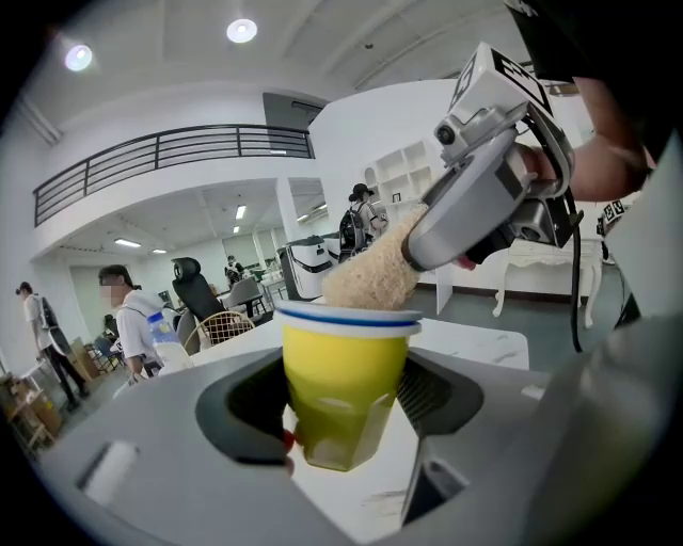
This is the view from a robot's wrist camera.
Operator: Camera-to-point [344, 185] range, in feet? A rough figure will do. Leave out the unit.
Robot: 9
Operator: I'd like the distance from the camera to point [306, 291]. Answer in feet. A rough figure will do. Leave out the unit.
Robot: 7
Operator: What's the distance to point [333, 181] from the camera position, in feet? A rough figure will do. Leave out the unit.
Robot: 10
